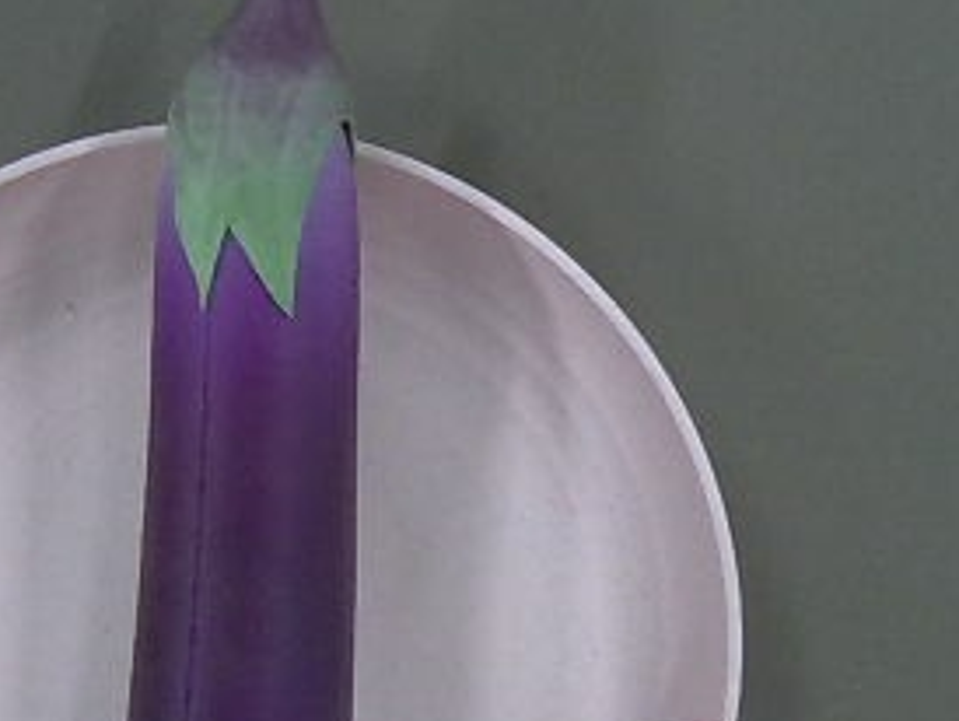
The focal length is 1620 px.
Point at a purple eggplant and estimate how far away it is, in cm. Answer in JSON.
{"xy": [243, 663], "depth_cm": 28.3}
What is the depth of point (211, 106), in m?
0.275
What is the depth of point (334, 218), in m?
0.280
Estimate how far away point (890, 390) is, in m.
0.342
